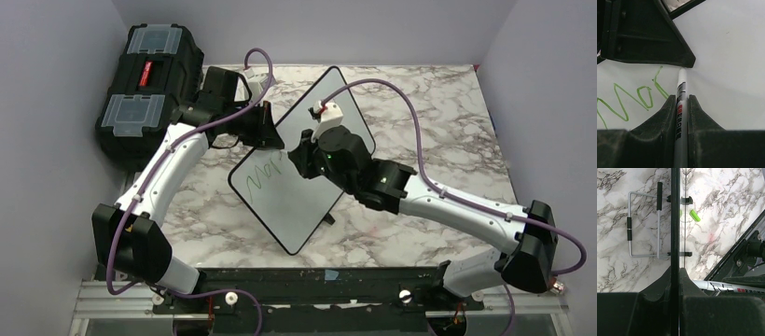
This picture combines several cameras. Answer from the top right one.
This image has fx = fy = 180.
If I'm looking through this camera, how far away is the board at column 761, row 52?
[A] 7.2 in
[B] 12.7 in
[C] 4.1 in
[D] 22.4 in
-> A
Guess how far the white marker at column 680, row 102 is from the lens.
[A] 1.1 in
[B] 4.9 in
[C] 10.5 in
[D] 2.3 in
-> B
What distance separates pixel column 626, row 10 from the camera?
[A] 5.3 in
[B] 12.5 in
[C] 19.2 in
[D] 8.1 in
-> A
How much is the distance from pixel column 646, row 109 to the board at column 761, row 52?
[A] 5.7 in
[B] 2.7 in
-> A
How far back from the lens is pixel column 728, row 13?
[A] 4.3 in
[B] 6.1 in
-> B
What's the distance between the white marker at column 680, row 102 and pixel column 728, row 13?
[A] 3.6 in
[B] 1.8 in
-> A
